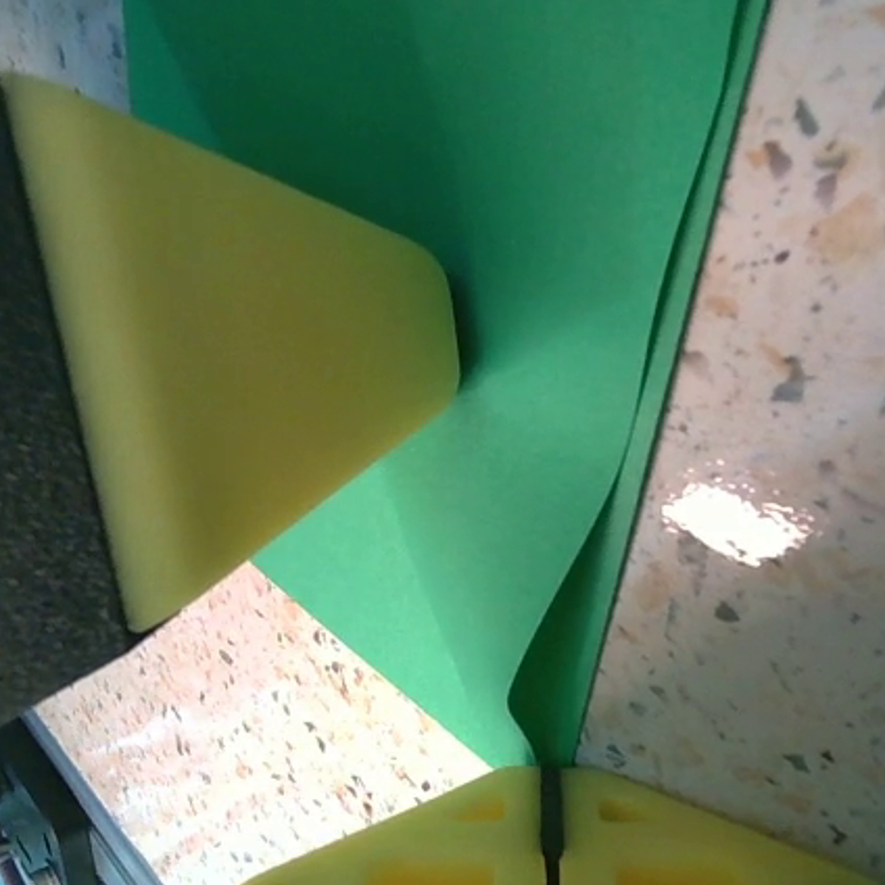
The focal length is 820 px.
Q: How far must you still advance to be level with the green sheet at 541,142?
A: 7 mm.
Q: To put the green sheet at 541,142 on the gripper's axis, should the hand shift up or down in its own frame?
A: Up.
